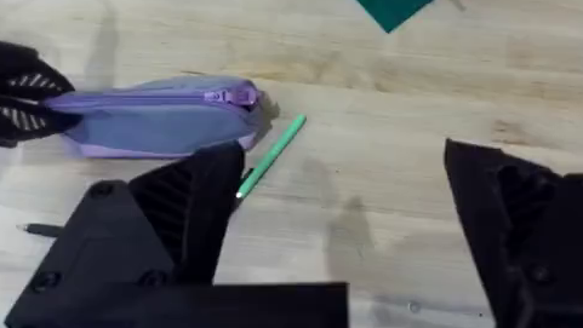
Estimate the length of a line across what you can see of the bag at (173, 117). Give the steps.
Actual span ≈ 20.3 cm
Edge pixels: (65, 132), (258, 106)
Span in the image = √((258 - 65)² + (132 - 106)²) = 195 px
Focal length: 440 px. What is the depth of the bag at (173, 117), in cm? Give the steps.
Distance from the camera = focal length · actual span / span in the image = 440 · 20.3 / 195 = 45.8 cm
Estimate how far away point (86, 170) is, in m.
0.503
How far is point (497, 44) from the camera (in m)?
0.520
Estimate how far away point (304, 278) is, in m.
0.458
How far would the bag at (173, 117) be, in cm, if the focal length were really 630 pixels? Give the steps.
Distance from the camera = focal length · actual span / span in the image = 630 · 20.3 / 195 = 65.6 cm
